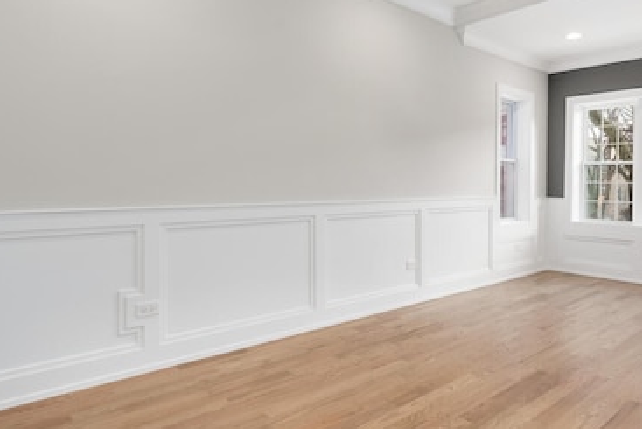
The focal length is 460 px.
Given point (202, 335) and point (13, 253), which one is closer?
point (13, 253)

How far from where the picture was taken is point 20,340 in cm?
265

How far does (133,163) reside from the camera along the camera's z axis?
293 cm

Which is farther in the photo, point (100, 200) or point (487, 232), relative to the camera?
point (487, 232)

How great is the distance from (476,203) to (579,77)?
2.51m

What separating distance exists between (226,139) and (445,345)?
2162 millimetres

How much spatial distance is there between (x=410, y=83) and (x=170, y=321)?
117 inches

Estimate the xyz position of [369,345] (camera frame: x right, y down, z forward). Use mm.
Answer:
(380, 958, 3377)

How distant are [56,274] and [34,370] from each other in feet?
1.69

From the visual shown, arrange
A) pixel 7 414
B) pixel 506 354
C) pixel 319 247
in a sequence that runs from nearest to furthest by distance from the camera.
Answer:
pixel 7 414, pixel 506 354, pixel 319 247

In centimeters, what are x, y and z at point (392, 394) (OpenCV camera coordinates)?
(42, 101, 259)

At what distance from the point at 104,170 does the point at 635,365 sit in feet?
11.7

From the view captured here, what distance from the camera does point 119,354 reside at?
2.93 metres

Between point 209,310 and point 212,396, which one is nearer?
point 212,396

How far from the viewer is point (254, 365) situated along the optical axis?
10.1 ft

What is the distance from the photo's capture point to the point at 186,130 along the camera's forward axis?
309 cm

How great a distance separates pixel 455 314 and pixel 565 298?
55.4 inches

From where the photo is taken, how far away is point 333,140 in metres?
3.80

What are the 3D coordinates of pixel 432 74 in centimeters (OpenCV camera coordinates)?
(117, -144, 454)

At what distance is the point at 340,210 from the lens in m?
3.88

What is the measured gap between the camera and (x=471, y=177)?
5017mm

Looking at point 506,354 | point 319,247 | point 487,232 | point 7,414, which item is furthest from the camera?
point 487,232

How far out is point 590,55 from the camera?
5506 mm
